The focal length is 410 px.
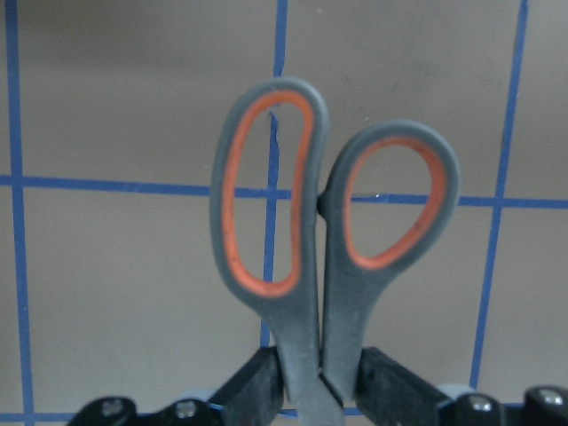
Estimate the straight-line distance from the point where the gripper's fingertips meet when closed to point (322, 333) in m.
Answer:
0.023

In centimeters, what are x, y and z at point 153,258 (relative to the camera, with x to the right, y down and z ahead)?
(-13.0, 4.4, 40.8)

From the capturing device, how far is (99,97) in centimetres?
38.0

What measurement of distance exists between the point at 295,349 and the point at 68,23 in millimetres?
369

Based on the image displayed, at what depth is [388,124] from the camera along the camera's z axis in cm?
13.7

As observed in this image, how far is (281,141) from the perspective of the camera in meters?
0.403

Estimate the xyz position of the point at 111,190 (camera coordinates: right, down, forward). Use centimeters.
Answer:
(-16.6, -2.3, 39.4)

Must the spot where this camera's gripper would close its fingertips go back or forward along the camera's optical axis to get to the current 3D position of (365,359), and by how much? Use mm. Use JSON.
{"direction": "back", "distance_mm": 23}

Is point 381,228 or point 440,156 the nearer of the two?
point 440,156

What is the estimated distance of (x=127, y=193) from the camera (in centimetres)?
39.6

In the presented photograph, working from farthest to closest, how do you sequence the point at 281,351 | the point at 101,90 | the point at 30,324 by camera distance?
the point at 30,324, the point at 101,90, the point at 281,351

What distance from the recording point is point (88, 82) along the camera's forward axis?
1.235 ft

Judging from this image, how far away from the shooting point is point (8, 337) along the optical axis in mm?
407

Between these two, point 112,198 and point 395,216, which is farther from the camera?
point 395,216

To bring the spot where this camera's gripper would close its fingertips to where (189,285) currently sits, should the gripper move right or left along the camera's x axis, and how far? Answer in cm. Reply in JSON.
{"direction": "left", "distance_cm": 10.9}

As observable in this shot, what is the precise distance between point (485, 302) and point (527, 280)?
0.052 meters

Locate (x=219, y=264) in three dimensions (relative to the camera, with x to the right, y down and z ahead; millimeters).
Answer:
(-24, 18, 150)

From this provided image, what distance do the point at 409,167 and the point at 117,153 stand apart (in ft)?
0.940

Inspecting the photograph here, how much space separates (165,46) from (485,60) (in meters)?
0.312

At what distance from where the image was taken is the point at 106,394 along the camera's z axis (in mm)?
427

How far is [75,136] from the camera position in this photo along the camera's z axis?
38.3cm

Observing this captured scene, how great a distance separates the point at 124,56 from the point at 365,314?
1.132ft

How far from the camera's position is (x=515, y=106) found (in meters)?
0.420

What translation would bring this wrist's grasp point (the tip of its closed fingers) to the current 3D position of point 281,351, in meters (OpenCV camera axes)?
(-0.013, -0.010, -0.017)

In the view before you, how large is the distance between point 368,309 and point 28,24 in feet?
1.301

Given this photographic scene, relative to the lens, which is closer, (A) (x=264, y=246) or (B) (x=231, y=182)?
(B) (x=231, y=182)

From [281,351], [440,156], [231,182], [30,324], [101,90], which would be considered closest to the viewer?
[281,351]
